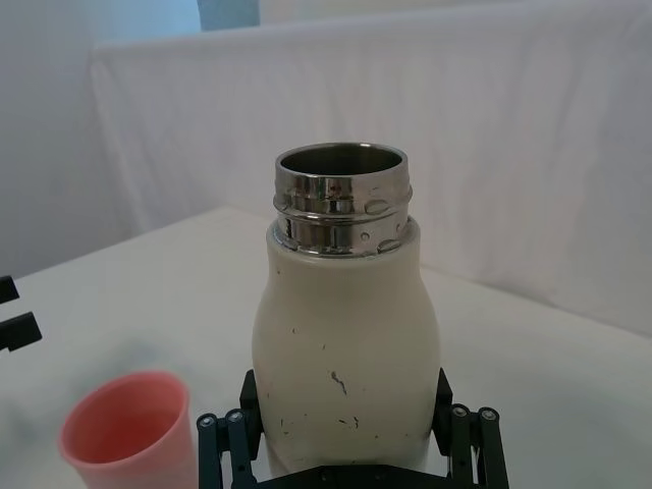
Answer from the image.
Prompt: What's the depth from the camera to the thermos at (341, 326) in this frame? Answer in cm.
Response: Somewhere near 11.8 cm.

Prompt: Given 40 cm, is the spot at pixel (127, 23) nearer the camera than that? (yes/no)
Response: no

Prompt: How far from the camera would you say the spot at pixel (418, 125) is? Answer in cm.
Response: It's roughly 45.5 cm from the lens.

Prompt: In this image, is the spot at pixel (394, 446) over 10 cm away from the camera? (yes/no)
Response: yes

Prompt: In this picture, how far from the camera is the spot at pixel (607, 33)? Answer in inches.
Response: Its depth is about 12.5 in.

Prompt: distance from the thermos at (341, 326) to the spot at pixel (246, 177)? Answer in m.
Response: That's roughly 0.604 m.

